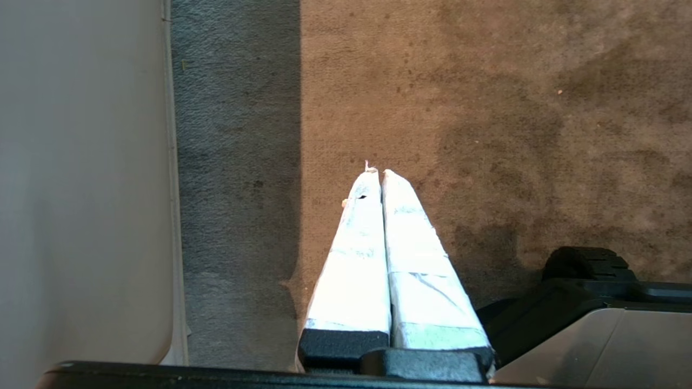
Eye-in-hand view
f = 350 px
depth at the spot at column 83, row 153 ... 255 mm.
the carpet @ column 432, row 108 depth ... 553 mm.
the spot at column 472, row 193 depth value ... 570 mm.
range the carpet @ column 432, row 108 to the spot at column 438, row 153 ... 71 mm.
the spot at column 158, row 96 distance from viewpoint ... 374 mm.
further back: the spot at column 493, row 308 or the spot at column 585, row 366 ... The spot at column 493, row 308.
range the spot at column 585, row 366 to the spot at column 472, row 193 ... 290 mm.
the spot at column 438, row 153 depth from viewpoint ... 563 mm.
